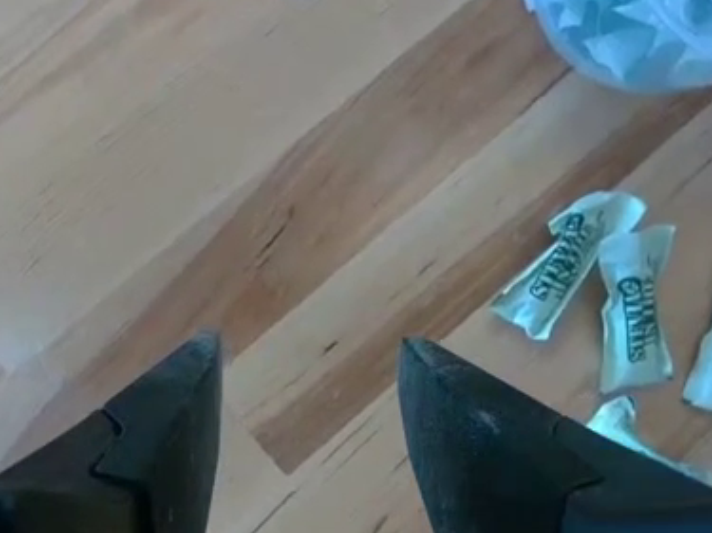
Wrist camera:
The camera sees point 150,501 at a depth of 6 centimetres.
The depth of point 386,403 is 22 centimetres.
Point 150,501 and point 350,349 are 16 centimetres apart.
